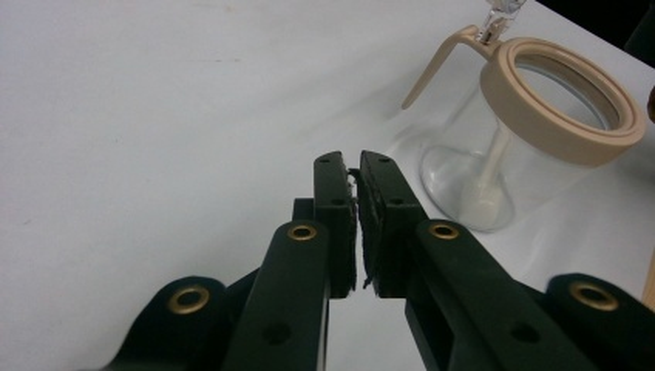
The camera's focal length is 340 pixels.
Q: Depth estimate for the jar at pixel x=496, y=163, please. [millimeters] Answer in JSON.
A: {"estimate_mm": 189}
Q: If you stretched a string from the point at x=258, y=40 straight to the jar at pixel x=496, y=163, how long would it be, in millimeters? Answer in JSON.
A: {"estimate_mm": 207}
Q: What's the camera depth reading for the point at x=178, y=112, in millimeters? Answer in JSON.
A: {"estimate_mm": 216}
